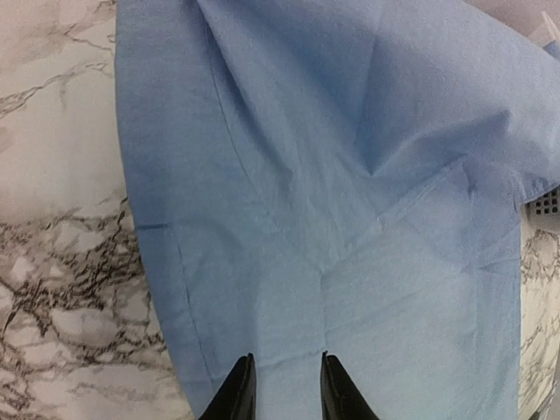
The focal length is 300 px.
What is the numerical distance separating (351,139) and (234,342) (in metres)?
0.144

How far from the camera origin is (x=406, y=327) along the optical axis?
0.208m

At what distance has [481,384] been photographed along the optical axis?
10.09 inches

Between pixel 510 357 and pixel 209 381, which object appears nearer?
pixel 209 381

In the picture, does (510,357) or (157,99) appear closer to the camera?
(157,99)

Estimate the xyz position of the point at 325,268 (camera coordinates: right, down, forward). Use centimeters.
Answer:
(2.5, 3.3, 18.3)

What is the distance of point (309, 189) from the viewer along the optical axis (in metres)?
0.179

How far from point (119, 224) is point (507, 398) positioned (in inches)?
20.20

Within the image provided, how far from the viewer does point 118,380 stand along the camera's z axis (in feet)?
0.429

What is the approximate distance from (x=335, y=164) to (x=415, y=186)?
7.7 centimetres

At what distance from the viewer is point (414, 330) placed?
21.1cm

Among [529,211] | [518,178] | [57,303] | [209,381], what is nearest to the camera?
[57,303]

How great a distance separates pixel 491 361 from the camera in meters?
0.264

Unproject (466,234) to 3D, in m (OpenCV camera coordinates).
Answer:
(0.173, 0.018, 0.246)

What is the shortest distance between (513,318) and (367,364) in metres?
0.253

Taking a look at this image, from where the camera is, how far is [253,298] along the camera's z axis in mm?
162

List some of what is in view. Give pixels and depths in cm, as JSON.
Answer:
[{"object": "plain light blue cloth shirt", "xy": [349, 219], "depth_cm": 19.2}]

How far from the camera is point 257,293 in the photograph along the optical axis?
164mm
